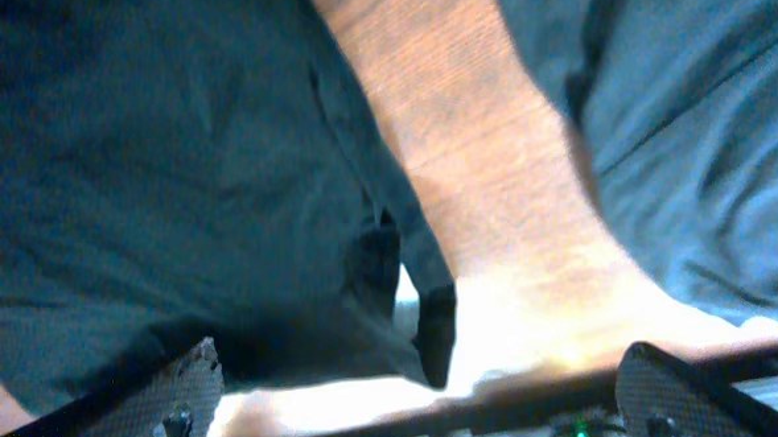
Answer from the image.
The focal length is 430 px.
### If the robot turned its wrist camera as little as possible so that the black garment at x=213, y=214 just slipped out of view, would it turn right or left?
Right

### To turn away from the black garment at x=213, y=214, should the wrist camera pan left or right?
Right

